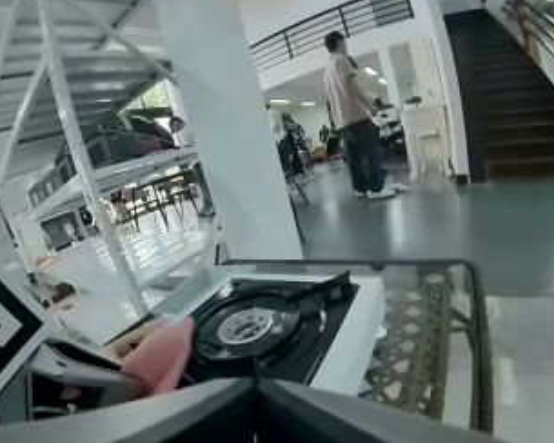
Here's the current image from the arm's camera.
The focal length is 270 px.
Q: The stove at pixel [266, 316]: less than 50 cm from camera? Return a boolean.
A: True
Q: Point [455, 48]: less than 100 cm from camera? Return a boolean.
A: False
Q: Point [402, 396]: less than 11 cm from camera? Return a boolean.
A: False
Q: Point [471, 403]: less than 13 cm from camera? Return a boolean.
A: False
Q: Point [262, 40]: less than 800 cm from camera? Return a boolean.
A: True
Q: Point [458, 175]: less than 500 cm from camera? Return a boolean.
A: True
